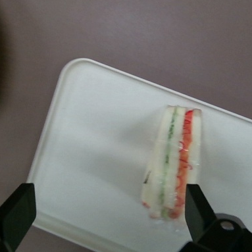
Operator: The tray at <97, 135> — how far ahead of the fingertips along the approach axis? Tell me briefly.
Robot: The gripper's remaining advance to be level with the tray at <97, 135> is 203 mm.
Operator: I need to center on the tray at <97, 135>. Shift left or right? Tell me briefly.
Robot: To grasp the tray at <97, 135>, the jaws have to slide left.
